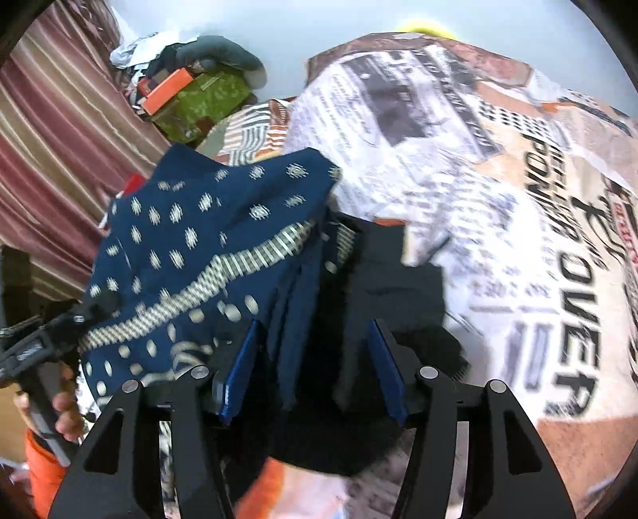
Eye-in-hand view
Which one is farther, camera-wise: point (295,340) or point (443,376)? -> Point (295,340)
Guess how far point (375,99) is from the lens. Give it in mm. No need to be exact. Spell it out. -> Two hundred fifty-four millimetres
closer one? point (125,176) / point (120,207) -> Point (120,207)
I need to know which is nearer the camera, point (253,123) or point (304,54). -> Point (253,123)
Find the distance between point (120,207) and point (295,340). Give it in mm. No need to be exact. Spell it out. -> One hundred eighty millimetres
